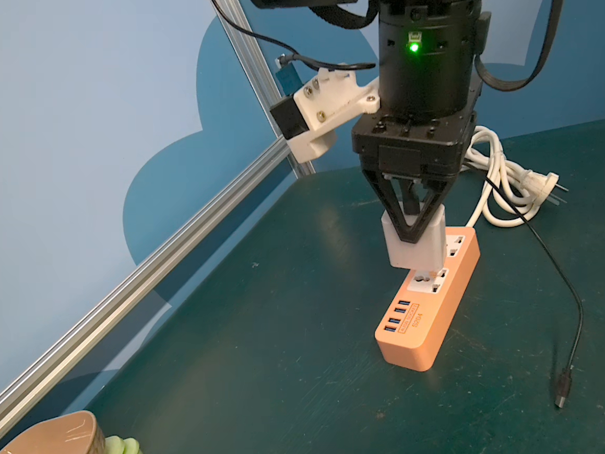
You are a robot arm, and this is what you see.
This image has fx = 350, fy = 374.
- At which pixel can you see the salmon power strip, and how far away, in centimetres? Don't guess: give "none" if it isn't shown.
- (x=422, y=322), 28.3 centimetres
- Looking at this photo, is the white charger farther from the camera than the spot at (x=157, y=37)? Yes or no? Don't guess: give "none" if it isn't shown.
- no
